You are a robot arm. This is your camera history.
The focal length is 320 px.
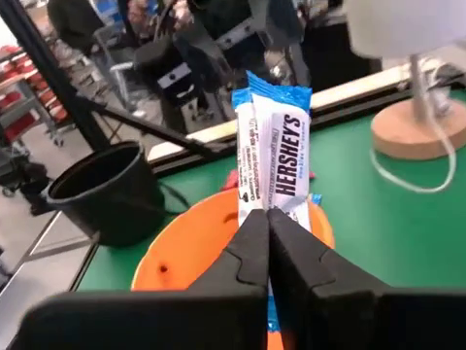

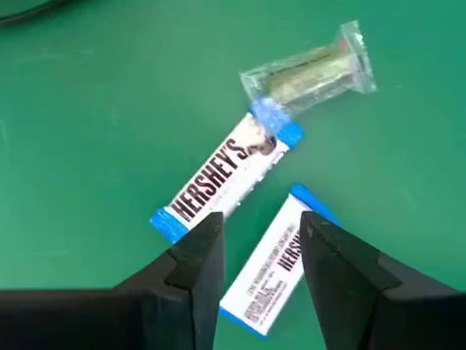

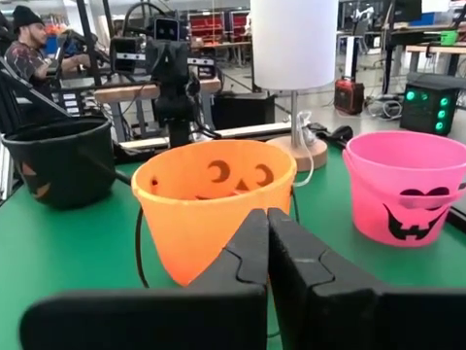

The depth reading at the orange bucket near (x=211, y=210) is 11 in.
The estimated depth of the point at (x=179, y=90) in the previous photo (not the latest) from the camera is 7 in.
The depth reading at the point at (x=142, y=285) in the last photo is 15 in.
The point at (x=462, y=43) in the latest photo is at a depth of 122 in.
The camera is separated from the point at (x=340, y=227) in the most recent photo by 18 in.
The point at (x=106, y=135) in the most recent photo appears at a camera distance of 22 in.
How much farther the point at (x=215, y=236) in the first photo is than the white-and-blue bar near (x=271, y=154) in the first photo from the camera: 9 in.
